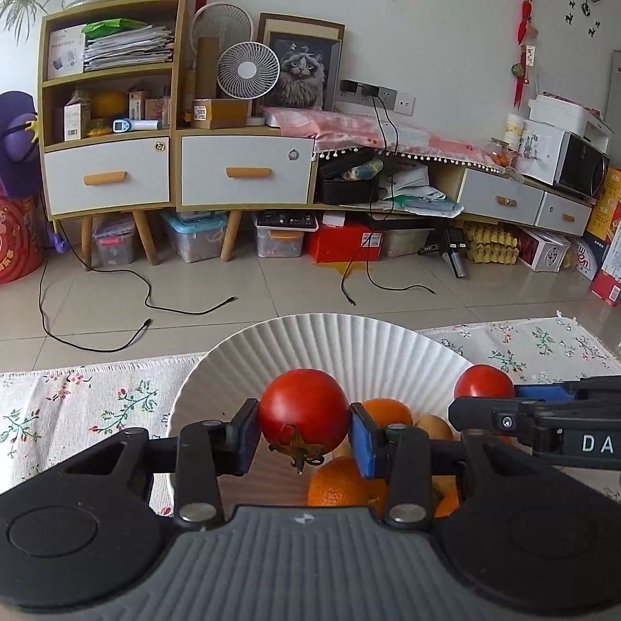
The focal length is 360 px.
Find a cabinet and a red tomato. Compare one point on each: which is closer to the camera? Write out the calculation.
Cabinet: pixel (172, 163), depth ≈ 81.0 cm
Red tomato: pixel (303, 411), depth ≈ 13.1 cm
Comparison: 13.1 < 81.0
Closer: red tomato
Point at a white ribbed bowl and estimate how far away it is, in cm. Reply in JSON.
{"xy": [305, 341], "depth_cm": 22.1}
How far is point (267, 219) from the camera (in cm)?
101.5
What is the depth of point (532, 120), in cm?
112.1
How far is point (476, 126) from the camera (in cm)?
117.5
